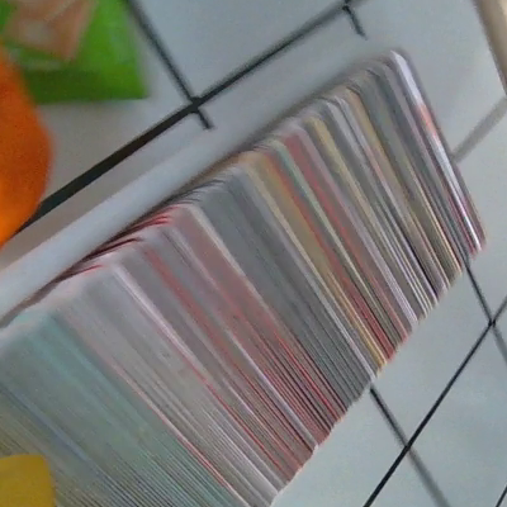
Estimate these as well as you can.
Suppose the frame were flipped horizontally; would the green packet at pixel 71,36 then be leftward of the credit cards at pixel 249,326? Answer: no
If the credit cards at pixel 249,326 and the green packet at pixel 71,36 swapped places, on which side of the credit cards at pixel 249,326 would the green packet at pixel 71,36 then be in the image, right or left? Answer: right
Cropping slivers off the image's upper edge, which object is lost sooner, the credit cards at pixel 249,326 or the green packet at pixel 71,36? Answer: the green packet
